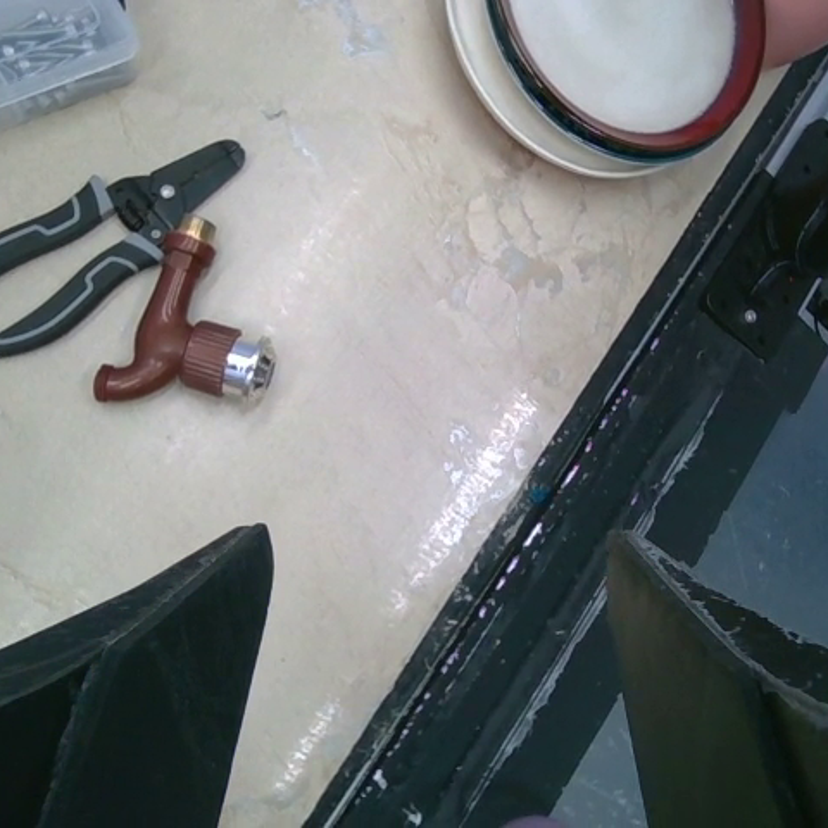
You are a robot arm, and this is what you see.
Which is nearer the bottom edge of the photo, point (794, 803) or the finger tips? point (794, 803)
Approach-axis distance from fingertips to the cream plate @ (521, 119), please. about 362 mm
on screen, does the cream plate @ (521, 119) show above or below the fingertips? above
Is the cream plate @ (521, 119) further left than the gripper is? no
